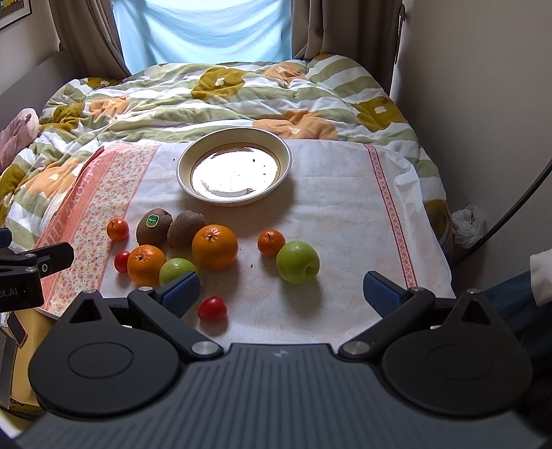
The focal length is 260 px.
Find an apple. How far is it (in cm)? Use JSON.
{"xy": [297, 262], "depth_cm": 30.0}
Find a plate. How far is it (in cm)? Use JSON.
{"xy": [234, 138], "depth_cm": 49.8}
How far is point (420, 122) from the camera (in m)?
1.08
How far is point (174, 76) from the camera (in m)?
1.12
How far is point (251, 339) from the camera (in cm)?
28.0
